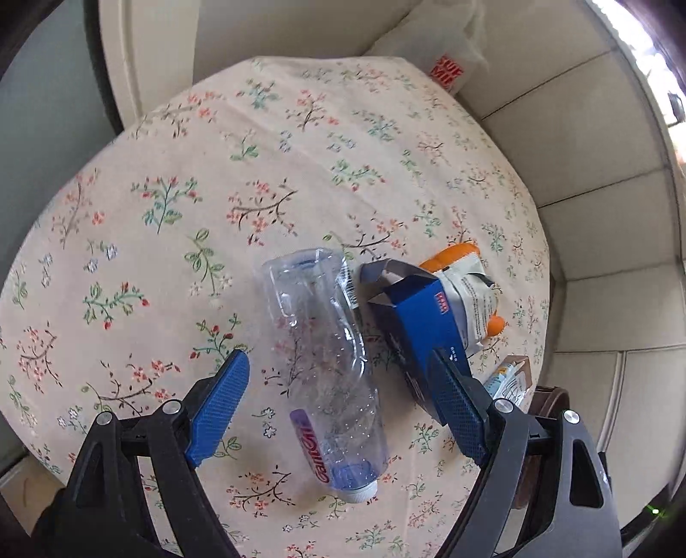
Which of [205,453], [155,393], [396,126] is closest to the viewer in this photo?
[205,453]

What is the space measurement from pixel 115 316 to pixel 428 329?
206 mm

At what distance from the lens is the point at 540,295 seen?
1.170 ft

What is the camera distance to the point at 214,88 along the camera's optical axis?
0.551 ft

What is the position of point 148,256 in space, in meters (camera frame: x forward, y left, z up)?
(0.142, 0.125, 0.019)

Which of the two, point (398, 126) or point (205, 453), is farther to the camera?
point (398, 126)

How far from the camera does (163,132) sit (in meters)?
0.149

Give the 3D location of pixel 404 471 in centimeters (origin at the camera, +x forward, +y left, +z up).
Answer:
(20.3, -6.4, -18.1)

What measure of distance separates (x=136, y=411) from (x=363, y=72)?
398mm

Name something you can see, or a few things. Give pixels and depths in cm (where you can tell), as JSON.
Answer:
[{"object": "table", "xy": [172, 180], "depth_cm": 15.2}, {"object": "clear plastic bottle", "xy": [326, 356]}]

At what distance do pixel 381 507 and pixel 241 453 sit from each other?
0.154 meters

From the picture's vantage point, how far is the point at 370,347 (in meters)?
0.203

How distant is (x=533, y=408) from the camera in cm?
33.0

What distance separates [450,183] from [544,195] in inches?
32.04

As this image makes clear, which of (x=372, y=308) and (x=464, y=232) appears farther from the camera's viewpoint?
(x=464, y=232)

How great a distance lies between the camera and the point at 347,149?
0.717 ft

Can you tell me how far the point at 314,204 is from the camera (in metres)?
0.197

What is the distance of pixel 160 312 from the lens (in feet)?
0.468
